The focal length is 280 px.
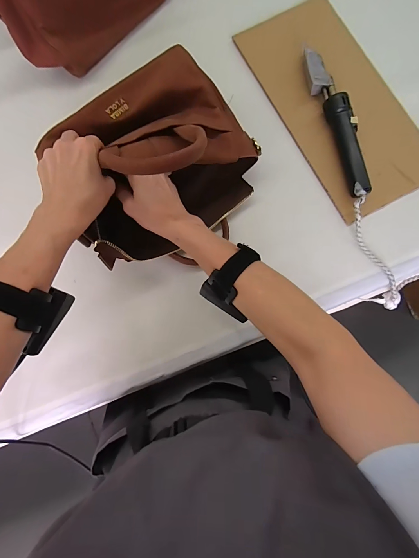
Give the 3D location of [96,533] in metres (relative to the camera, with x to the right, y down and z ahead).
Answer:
(-0.070, 0.158, 0.176)

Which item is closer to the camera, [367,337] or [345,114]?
[345,114]

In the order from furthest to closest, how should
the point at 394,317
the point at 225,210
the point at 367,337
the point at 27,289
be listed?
the point at 367,337 > the point at 394,317 > the point at 225,210 > the point at 27,289

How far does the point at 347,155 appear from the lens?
1.485ft

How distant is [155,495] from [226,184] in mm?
394

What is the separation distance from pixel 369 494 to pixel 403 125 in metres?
0.544

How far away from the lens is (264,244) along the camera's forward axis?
45.5 centimetres

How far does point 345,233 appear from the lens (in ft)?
1.478

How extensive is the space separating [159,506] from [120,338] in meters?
0.286

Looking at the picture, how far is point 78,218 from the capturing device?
0.281 m

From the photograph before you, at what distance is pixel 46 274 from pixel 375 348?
165.2 centimetres

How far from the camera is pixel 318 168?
18.44 inches

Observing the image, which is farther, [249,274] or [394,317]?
[394,317]

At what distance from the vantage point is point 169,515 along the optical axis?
0.175m

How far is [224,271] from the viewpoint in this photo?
0.296 m

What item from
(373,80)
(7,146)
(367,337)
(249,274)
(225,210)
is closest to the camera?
(249,274)

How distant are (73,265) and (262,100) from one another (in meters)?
0.421

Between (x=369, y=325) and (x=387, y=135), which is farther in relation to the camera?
(x=369, y=325)

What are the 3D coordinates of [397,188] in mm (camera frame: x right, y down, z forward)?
(304, -147, 459)

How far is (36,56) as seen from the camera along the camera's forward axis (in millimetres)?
464

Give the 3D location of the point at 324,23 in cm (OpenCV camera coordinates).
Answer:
(21.0, -46.5, 51.5)

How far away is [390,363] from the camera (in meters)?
1.440

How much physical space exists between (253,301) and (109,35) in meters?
0.540
